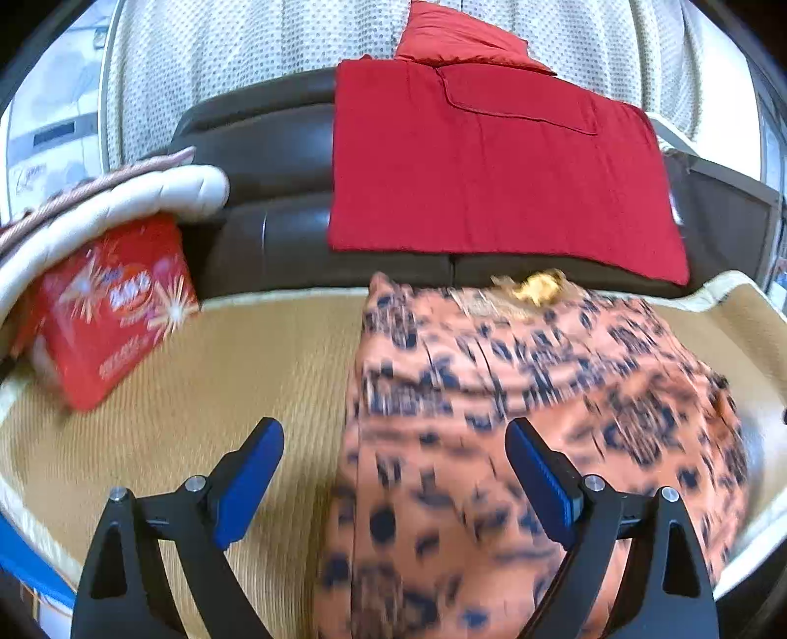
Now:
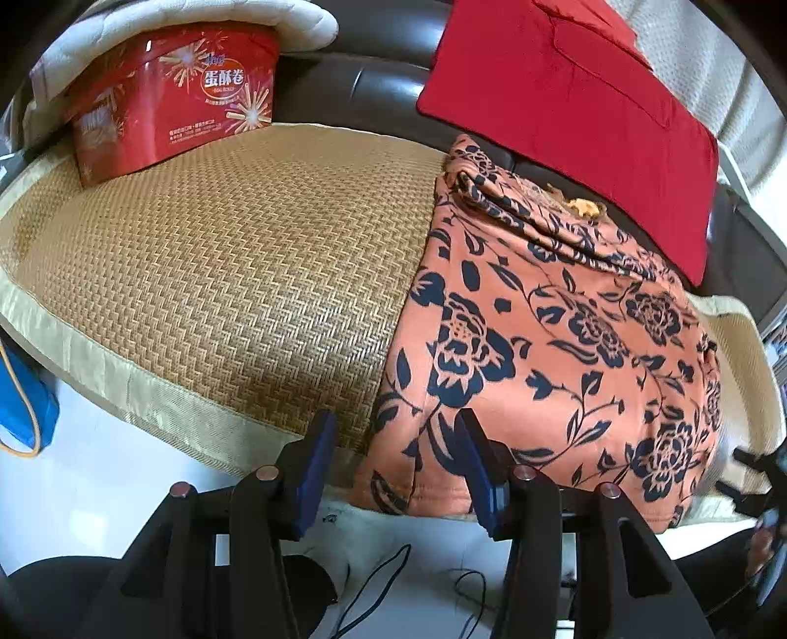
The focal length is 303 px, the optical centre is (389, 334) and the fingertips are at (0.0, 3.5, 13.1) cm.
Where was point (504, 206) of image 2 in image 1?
[424, 388]
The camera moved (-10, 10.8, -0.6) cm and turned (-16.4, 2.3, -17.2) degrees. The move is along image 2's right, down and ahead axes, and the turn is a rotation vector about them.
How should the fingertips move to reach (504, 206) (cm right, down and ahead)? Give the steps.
Same point in image 1: (424, 388)
Lens distortion: too large to triangulate
Depth by eye ~ 28.2 cm
Right of the camera ~ 12.1 cm
Down from the camera ~ -13.6 cm
From the fingertips = (right, down, depth) - fingertips = (12.1, -13.6, 28.2) - (0.0, 3.5, 13.1) = (12.1, -17.1, 15.1) cm
Would the fingertips close on that exact spot? no
